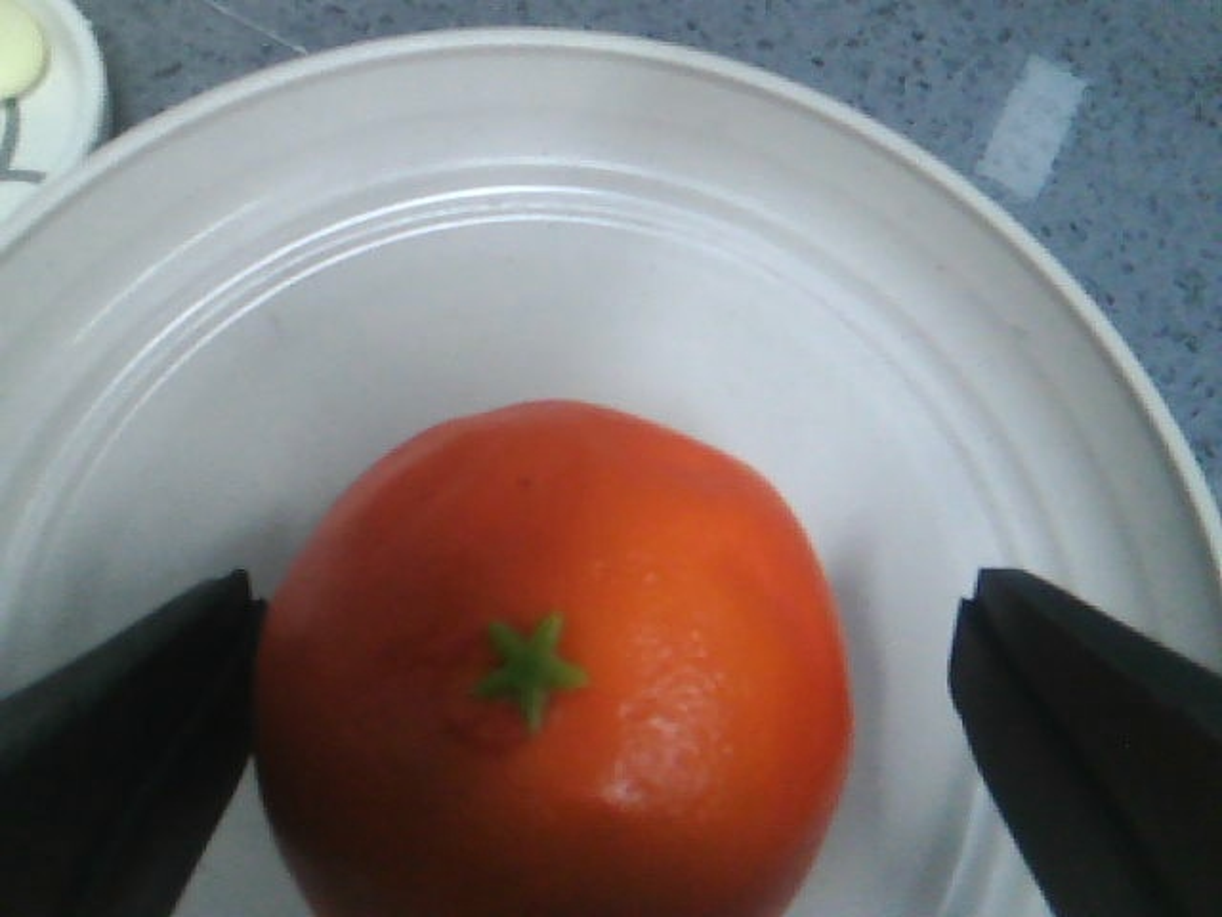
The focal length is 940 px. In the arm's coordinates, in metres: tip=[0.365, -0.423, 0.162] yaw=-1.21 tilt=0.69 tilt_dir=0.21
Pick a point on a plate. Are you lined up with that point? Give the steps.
Plate: pixel (379, 239)
Where the gripper would land, going straight down: (609, 687)
Gap right in the picture ~ -0.036 m
Gap up in the picture ~ 0.069 m
Picture right, in the arm's axes = (cos(yaw), sin(yaw)) = (cos(-1.21), sin(-1.21)) = (0.353, -0.936)
Picture up, in the arm's axes = (-sin(yaw), cos(yaw)) = (0.936, 0.353)
Move = gap right * picture right + gap up * picture up = -0.036 * (0.353, -0.936) + 0.069 * (0.936, 0.353) = (0.052, 0.058) m
Target = tip + move = (0.365, -0.423) + (0.052, 0.058) = (0.417, -0.365) m
Distance to move = sqrt(0.052**2 + 0.058**2) = 0.078 m
Lined up (within 0.02 m)? 0.078 >= 0.02, so no
